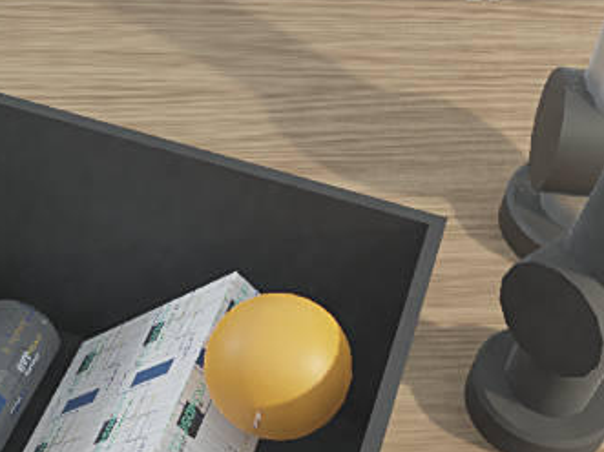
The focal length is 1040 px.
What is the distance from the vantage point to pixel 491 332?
823mm

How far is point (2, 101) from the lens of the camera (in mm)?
621

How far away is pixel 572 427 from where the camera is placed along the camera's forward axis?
2.390 feet

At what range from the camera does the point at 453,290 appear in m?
0.849

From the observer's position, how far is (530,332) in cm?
67.6

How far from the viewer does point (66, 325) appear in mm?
768

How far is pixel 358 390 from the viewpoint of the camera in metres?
0.719
